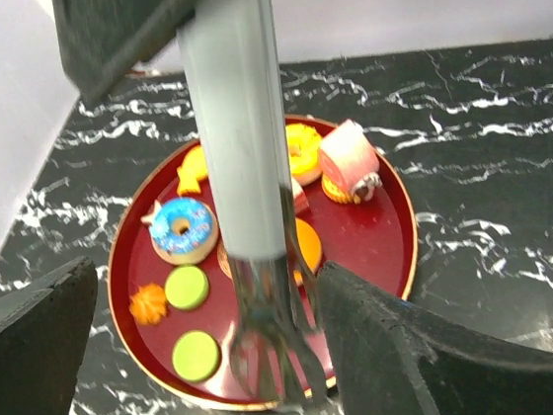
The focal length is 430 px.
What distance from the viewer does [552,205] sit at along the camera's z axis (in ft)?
1.265

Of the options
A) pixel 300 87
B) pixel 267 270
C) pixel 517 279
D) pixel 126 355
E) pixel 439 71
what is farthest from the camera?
pixel 300 87

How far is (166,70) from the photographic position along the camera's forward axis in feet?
2.040

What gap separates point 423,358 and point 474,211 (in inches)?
13.83

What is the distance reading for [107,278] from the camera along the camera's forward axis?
45.9cm

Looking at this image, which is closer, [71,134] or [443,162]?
[443,162]

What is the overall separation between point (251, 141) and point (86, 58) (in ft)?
0.161

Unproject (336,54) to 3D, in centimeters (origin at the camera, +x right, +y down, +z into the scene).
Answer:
(7.1, -18.7, 54.4)

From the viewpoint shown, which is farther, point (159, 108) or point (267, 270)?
point (159, 108)

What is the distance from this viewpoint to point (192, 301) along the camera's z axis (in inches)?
15.91

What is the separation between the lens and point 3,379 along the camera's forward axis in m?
0.075

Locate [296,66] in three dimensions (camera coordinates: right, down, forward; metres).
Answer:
(0.023, -0.177, 0.550)

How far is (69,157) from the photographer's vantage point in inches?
22.86

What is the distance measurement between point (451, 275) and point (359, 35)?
0.307 meters

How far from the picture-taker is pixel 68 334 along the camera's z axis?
111 millimetres

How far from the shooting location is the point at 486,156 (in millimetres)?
423

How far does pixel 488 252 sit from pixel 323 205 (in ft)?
0.475

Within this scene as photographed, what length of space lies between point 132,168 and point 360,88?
0.963 feet

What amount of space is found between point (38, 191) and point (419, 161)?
490mm

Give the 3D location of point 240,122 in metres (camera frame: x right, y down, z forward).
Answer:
(-0.010, -0.023, 0.113)

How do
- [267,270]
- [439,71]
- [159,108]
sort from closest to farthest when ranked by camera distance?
[267,270] < [439,71] < [159,108]

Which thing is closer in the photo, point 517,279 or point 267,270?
point 267,270

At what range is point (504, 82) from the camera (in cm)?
46.0
